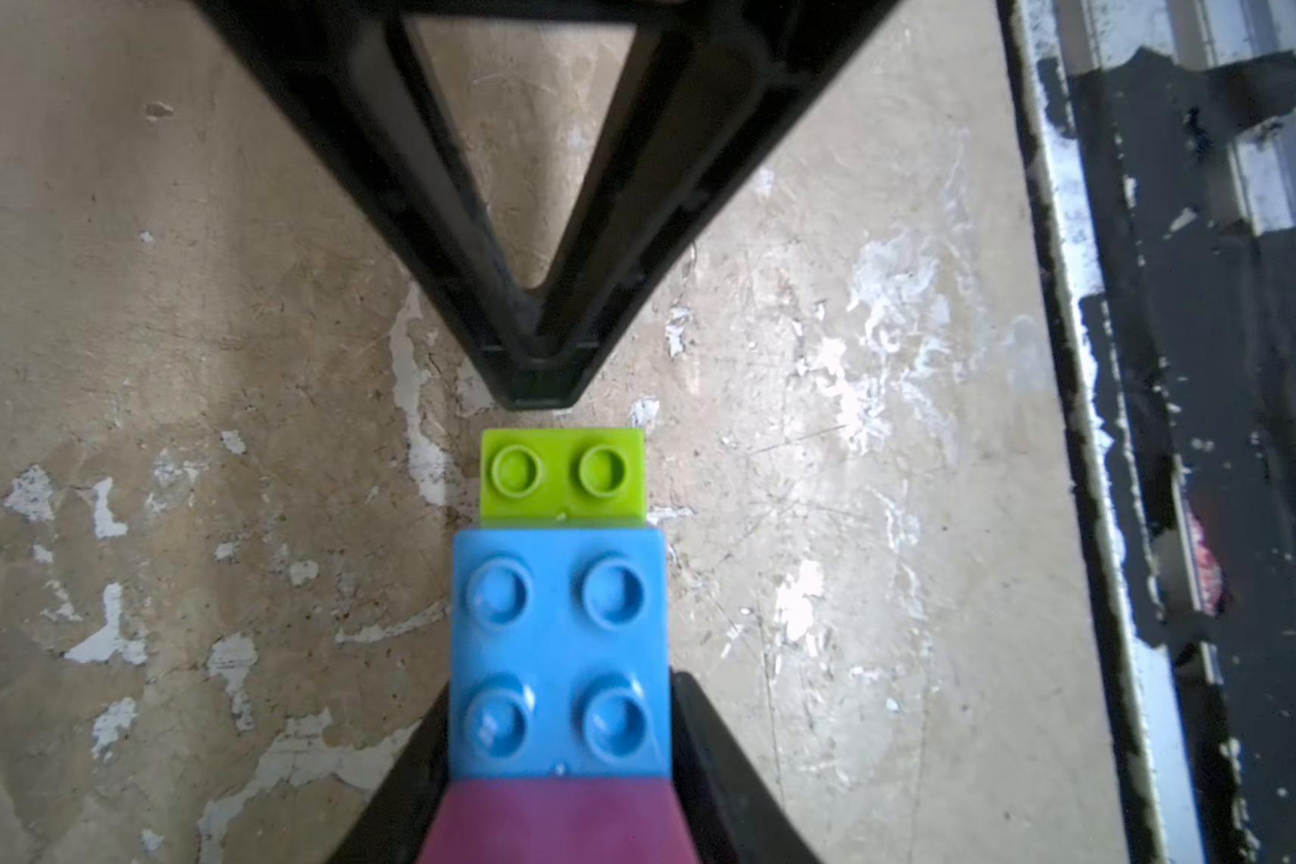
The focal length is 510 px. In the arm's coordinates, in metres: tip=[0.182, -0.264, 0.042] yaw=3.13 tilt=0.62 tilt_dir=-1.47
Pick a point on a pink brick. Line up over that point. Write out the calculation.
Pink brick: pixel (555, 827)
Where the gripper would land: (575, 703)
Gap right in the image: about 0.000 m
Gap up in the image: about -0.001 m
Image right, in the arm's axes = (cos(yaw), sin(yaw)) = (cos(3.13), sin(3.13)) = (-1.000, 0.012)
Image up, in the arm's axes = (-sin(yaw), cos(yaw)) = (-0.012, -1.000)
Move = gap right * image right + gap up * image up = 0.000 * (-1.000, 0.012) + (-0.001) * (-0.012, -1.000) = (0.000, 0.001) m
New position = tip + move = (0.182, -0.264) + (0.000, 0.001) = (0.182, -0.263) m
Length of the move = sqrt(0.000^2 + 0.001^2) = 0.001 m
Lined up already (within 0.02 m)? 0.001 < 0.02, so yes
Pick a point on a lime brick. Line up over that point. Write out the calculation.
Lime brick: pixel (563, 474)
Where the gripper would land: (575, 703)
Gap right in the image: about -0.001 m
Gap up in the image: about 0.040 m
Image right, in the arm's axes = (cos(yaw), sin(yaw)) = (cos(3.13), sin(3.13)) = (-1.000, 0.012)
Image up, in the arm's axes = (-sin(yaw), cos(yaw)) = (-0.012, -1.000)
Move = gap right * image right + gap up * image up = -0.001 * (-1.000, 0.012) + 0.040 * (-0.012, -1.000) = (0.001, -0.040) m
New position = tip + move = (0.182, -0.264) + (0.001, -0.040) = (0.183, -0.304) m
Length of the move = sqrt(0.001^2 + (-0.040)^2) = 0.040 m
Lined up already (within 0.02 m)? 0.040 >= 0.02, so no
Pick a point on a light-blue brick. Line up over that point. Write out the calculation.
Light-blue brick: pixel (559, 653)
Where the gripper would land: (575, 703)
Gap right in the image: about 0.000 m
Gap up in the image: about 0.015 m
Image right, in the arm's axes = (cos(yaw), sin(yaw)) = (cos(3.13), sin(3.13)) = (-1.000, 0.012)
Image up, in the arm's axes = (-sin(yaw), cos(yaw)) = (-0.012, -1.000)
Move = gap right * image right + gap up * image up = 0.000 * (-1.000, 0.012) + 0.015 * (-0.012, -1.000) = (0.000, -0.015) m
New position = tip + move = (0.182, -0.264) + (0.000, -0.015) = (0.182, -0.279) m
Length of the move = sqrt(0.000^2 + (-0.015)^2) = 0.015 m
Lined up already (within 0.02 m)? 0.015 < 0.02, so yes
